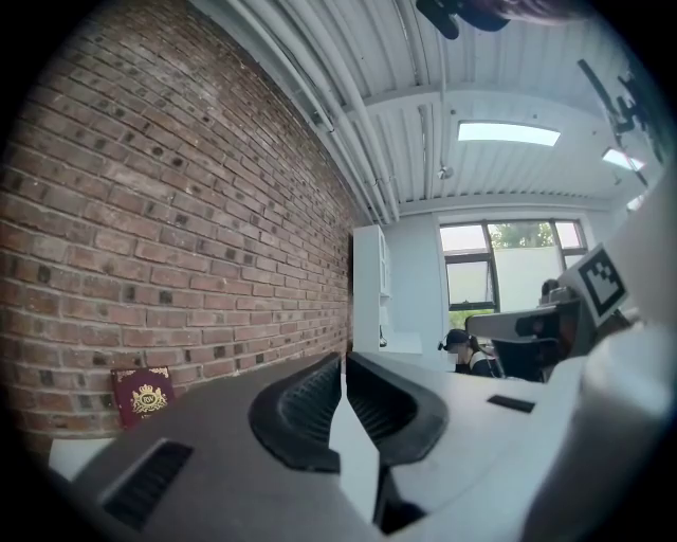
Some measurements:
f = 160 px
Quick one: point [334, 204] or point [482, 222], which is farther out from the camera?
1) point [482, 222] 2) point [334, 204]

1)

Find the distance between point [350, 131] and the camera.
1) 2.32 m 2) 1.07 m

2)

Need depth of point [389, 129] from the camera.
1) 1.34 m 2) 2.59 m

1)

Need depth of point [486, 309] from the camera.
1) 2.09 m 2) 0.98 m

1)

